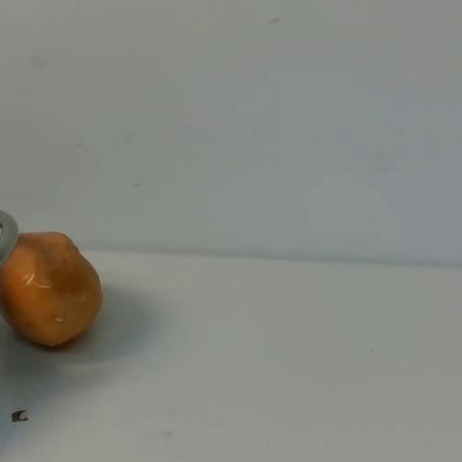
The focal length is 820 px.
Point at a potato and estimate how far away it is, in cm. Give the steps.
Location: (44, 286)
Edges: (18, 332), (77, 247)
Size in pixels = √((77 - 18)² + (332 - 247)²) = 103 px
True size ≈ 5.8 cm
Depth = focal length × true size / size in pixels = 820 × 5.8 / 103 = 46.2 cm
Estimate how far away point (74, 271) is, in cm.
45.7
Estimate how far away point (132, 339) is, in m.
0.492
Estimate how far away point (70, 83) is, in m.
0.542
